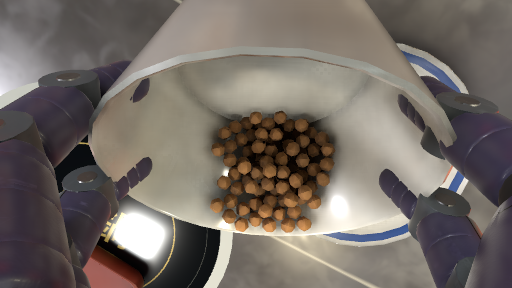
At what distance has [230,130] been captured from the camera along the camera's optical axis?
0.649 ft

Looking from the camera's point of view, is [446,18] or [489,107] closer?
[489,107]

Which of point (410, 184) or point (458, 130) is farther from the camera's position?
point (410, 184)

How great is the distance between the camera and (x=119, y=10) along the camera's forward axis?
0.251 m

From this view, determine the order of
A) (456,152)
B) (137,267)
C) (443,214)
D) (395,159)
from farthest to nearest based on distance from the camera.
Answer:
1. (137,267)
2. (395,159)
3. (443,214)
4. (456,152)

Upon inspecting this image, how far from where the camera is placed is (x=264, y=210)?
18.1cm

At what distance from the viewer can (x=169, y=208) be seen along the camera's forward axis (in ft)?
0.565

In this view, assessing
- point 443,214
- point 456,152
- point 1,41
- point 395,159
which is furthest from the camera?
point 1,41

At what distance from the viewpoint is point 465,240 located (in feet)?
0.373

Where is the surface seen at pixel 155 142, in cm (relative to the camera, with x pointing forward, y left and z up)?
(16.6, 5.2, 0.1)

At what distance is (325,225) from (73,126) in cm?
13.6

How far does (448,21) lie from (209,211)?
22.4 centimetres

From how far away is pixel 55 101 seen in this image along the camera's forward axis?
0.099m

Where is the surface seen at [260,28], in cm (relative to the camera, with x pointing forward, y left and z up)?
(8.4, -0.1, 3.0)

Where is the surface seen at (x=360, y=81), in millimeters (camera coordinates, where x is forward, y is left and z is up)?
(175, -57, 34)

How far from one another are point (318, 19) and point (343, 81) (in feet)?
0.296

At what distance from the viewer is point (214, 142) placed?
199mm

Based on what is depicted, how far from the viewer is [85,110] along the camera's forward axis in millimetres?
108

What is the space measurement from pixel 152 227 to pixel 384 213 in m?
0.221

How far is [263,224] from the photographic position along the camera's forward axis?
0.185 meters

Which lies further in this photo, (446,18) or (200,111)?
(446,18)

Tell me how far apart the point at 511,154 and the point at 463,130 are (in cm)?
1.7

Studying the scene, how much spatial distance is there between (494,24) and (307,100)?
0.559ft
